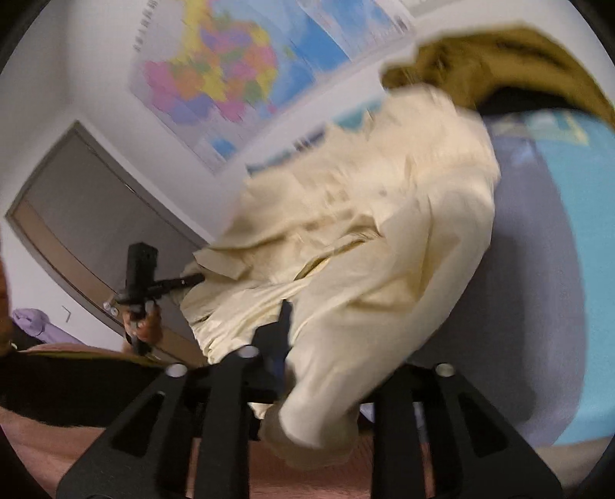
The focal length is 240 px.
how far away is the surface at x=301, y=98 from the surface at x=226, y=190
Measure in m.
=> Approximately 0.653 m.
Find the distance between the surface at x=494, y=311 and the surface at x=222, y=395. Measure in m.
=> About 0.166 m, straight-line.
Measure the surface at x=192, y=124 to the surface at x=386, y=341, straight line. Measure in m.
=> Around 0.952 m.
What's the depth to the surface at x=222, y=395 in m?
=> I'd say 0.057 m.
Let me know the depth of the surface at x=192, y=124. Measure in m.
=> Estimated at 0.727 m.
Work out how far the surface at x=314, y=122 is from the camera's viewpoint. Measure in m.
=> The depth is 0.566 m.
